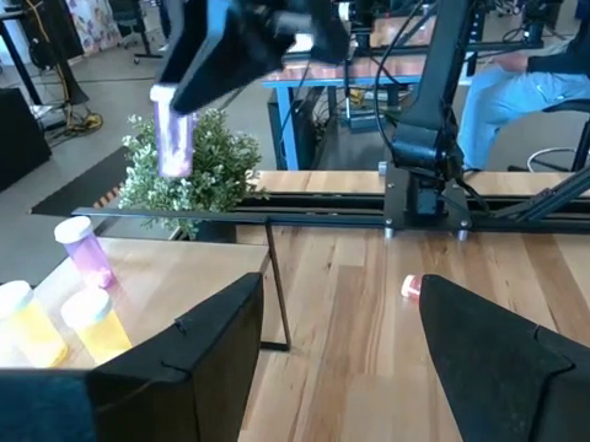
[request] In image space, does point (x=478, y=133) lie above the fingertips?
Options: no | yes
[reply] yes
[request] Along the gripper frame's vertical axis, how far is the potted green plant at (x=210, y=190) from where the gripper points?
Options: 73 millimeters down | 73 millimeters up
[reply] 73 millimeters down
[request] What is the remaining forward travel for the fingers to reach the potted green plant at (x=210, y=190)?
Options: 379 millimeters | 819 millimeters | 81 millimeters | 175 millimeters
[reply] 379 millimeters
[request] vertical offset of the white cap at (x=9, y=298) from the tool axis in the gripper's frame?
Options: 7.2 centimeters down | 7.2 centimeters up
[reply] 7.2 centimeters down
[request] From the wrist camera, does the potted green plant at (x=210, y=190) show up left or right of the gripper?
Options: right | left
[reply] left
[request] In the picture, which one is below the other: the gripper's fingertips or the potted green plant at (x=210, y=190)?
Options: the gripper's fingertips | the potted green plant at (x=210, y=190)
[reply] the gripper's fingertips
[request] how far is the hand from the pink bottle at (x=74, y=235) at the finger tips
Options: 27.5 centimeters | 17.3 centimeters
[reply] 27.5 centimeters
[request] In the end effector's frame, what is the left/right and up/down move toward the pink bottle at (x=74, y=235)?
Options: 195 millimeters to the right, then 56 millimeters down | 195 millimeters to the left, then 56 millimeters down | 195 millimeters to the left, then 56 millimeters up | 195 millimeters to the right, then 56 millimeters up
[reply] 195 millimeters to the left, then 56 millimeters down
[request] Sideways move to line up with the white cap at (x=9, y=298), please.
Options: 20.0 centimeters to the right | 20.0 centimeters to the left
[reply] 20.0 centimeters to the left
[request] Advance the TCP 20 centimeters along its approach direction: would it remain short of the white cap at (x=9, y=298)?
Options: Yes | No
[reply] No
